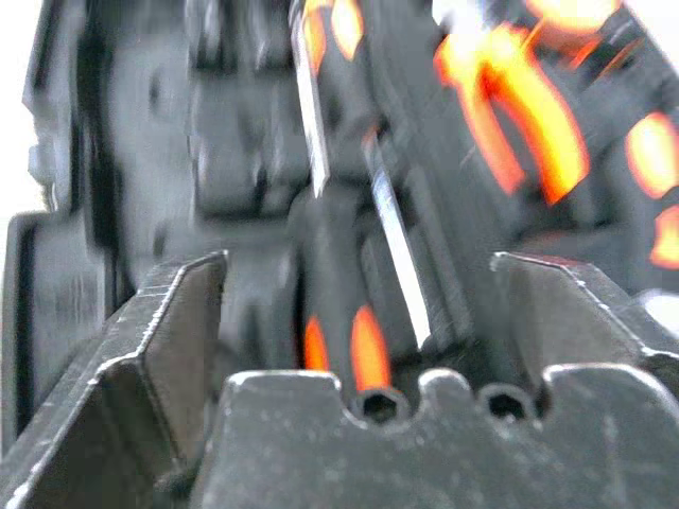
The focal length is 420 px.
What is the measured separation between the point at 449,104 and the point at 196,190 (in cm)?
10.4

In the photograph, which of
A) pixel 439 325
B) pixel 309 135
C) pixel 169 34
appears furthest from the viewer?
pixel 169 34

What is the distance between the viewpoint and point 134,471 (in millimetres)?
64

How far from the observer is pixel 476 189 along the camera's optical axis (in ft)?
0.500

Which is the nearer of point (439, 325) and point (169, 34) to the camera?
point (439, 325)

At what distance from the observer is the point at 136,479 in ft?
0.212

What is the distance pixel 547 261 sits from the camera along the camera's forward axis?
8.3cm

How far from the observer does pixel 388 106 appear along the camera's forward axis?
0.554 ft

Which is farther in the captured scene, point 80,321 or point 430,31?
point 430,31

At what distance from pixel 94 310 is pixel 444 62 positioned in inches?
6.37

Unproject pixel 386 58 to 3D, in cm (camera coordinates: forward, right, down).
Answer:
(17.5, 2.1, -7.9)

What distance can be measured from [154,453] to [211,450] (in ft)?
0.089

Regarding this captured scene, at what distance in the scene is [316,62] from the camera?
0.589 feet

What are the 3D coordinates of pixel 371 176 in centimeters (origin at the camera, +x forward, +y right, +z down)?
(15.9, 1.3, -2.7)

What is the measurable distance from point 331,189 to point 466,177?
50 millimetres

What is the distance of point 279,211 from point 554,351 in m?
0.102

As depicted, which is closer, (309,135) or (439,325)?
(439,325)

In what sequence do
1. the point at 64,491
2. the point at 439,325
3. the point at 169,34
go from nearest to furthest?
the point at 64,491
the point at 439,325
the point at 169,34

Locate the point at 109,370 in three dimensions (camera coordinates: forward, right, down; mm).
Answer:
(58, -32, 17)

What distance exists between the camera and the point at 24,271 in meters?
0.134

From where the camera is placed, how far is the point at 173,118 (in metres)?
0.189

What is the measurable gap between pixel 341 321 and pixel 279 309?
20mm

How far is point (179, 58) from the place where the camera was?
8.13 inches
